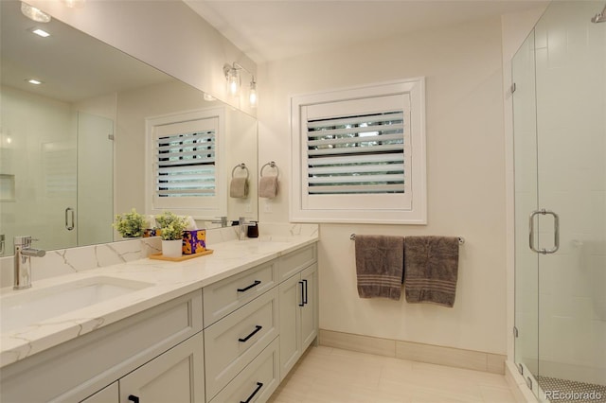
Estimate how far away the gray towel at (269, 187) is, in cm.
254.5
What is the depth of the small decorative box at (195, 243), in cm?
169.2
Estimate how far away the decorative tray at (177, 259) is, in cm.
157.7
